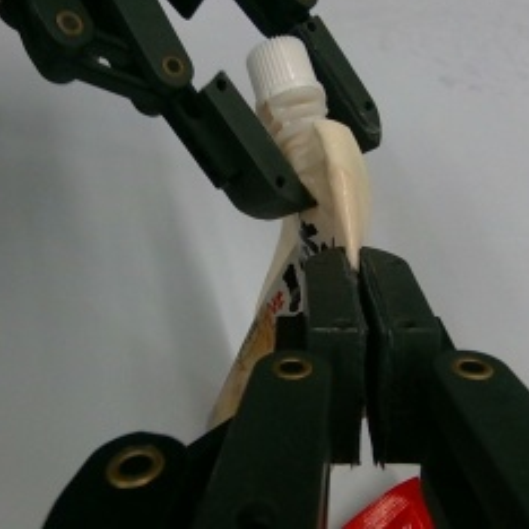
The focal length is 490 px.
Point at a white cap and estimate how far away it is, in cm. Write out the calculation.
Location: (279, 59)
Endpoints: (252, 76), (309, 62)
Span in pixels = √((309 - 252)² + (76 - 62)²) = 59 px
Real span ≈ 1.3 cm
Distance = focal length × real span / span in pixels = 490 × 1.3 / 59 = 10.8 cm
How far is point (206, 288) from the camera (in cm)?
25.3
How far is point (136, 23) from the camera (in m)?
0.113
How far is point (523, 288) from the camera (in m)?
0.290
